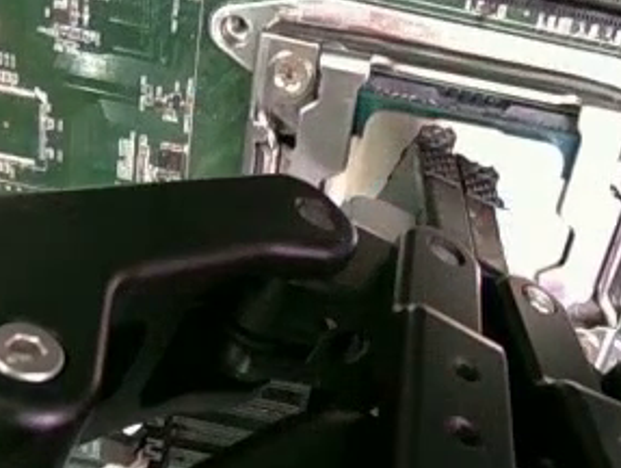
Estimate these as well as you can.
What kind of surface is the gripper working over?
A computer circuit board
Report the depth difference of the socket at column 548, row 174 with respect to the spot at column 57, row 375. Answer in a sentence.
The socket at column 548, row 174 is more remote from the camera than the spot at column 57, row 375 by 88 mm.
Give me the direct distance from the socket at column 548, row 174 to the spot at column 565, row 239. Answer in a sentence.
In the real scene, the socket at column 548, row 174 and the spot at column 565, row 239 are separated by 15 mm, point to point.
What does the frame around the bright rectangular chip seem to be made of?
It seems to be made of silvery metal.
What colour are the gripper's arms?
The gripper's arms are black.
